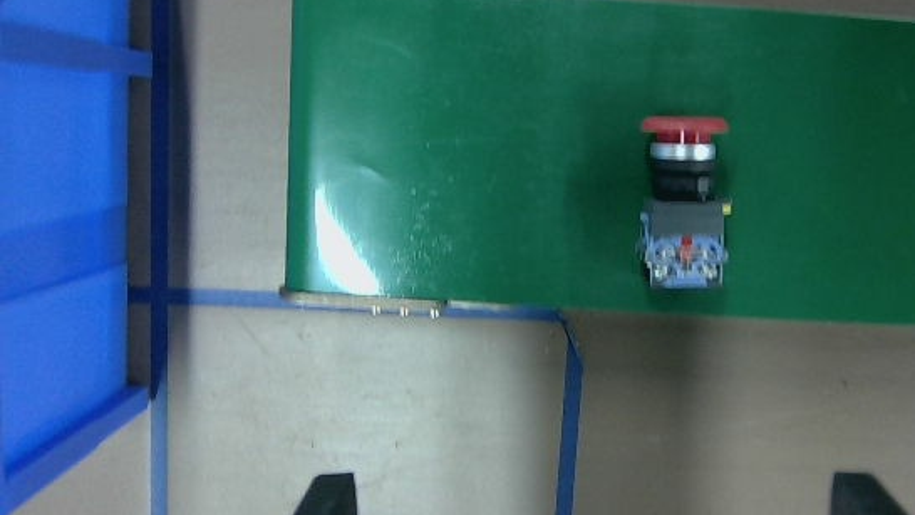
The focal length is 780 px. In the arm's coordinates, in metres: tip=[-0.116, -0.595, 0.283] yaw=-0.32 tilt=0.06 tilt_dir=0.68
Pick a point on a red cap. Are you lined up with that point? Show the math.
Red cap: at (672, 130)
Spot straight below the gripper: (555, 299)
Gap right in the image: about 0.056 m
Gap up in the image: about 0.082 m
Image right, in the arm's axes = (cos(yaw), sin(yaw)) = (cos(-0.32), sin(-0.32)) = (0.949, -0.315)
Image up, in the arm's axes = (-sin(yaw), cos(yaw)) = (0.315, 0.949)
Move = gap right * image right + gap up * image up = 0.056 * (0.949, -0.315) + 0.082 * (0.315, 0.949) = (0.079, 0.060) m
Target = tip + move = (-0.116, -0.595) + (0.079, 0.060) = (-0.037, -0.535) m
Length of the move = sqrt(0.079^2 + 0.060^2) = 0.099 m
Lined up (within 0.02 m)? 0.099 >= 0.02, so no
